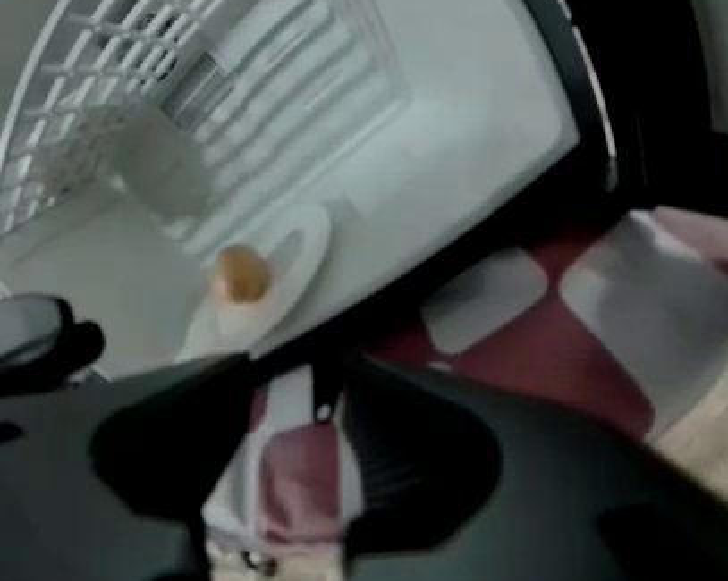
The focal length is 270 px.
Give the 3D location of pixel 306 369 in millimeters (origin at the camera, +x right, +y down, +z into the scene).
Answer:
(-41, 61, 204)

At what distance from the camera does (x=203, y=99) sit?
0.21 m

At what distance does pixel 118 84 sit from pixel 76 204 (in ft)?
0.53

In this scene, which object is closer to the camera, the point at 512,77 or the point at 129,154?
the point at 512,77

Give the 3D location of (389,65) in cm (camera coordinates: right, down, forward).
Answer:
(3.6, -21.1, 20.7)

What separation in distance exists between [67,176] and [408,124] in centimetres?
34.6

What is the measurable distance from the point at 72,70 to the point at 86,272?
19.7 cm

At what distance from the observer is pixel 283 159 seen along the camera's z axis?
27.2 cm

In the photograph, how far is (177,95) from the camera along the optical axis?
197mm

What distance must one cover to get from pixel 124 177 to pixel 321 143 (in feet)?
0.88

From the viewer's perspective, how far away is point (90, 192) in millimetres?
198

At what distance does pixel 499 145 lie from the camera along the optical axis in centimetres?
12.9

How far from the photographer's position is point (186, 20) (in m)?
0.11

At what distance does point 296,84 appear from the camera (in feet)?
0.72

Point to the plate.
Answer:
(279, 277)

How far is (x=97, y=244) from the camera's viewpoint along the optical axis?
7.74 inches

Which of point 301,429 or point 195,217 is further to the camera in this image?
point 195,217

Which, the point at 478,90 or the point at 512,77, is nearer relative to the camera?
the point at 512,77
